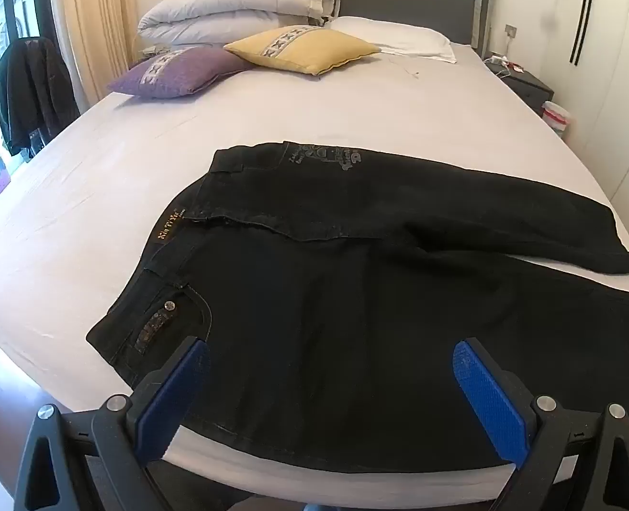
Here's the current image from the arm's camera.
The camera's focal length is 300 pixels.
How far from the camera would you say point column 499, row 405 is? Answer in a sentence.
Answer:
Relative to the camera, point column 499, row 405 sits at a depth of 6.9 cm.
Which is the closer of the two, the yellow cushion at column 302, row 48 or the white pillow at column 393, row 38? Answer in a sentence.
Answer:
Between the yellow cushion at column 302, row 48 and the white pillow at column 393, row 38, the one closer to the camera is the yellow cushion.
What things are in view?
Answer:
Bed, black pants, pillows, cushions, nightstand, curtain, gripper
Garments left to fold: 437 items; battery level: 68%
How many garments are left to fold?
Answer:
437 items
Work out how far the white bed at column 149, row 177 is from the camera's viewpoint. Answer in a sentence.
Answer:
The white bed at column 149, row 177 is at a depth of 48.0 cm.
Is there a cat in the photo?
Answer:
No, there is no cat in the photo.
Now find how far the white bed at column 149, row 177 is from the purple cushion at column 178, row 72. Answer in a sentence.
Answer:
The distance of the purple cushion at column 178, row 72 from the white bed at column 149, row 177 is about 43.2 cm.
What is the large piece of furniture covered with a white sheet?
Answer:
Bed
